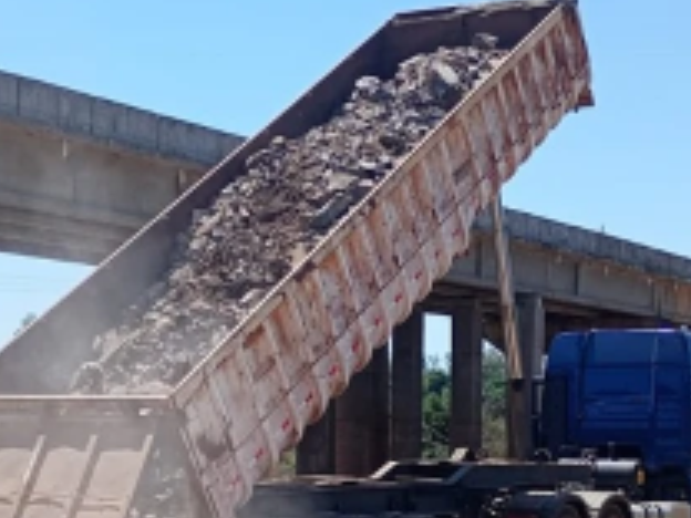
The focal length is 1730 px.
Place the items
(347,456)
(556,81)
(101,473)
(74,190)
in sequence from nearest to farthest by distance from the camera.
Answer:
(101,473) → (556,81) → (74,190) → (347,456)

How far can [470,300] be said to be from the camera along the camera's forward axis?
4034 centimetres

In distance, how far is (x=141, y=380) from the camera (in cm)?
1433

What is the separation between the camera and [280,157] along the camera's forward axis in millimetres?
17249

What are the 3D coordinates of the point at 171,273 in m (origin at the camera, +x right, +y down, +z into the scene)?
(-1.60, 0.14, 15.83)

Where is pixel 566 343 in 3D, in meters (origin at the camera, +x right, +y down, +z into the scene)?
(2.95, 1.13, 23.16)

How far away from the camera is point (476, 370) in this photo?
41138mm

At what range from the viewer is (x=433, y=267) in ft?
55.8

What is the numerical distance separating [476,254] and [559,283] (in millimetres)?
4932

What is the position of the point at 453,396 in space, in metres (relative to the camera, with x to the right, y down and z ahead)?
(2.58, 3.30, 41.30)

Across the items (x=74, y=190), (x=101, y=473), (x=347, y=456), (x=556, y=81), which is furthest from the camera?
(x=347, y=456)

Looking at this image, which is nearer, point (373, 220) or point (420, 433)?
point (373, 220)

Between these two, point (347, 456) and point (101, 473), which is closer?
point (101, 473)

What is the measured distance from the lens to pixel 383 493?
56.4ft

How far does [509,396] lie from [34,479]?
10369mm

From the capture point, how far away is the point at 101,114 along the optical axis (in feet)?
84.4

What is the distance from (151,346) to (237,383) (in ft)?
4.05

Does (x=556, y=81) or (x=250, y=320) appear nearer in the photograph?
(x=250, y=320)

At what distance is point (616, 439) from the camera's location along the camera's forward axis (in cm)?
2269

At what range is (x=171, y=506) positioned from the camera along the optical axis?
13.4 m

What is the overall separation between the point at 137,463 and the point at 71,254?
1758 centimetres

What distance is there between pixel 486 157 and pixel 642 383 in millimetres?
5951

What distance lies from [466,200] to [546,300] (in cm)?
2418
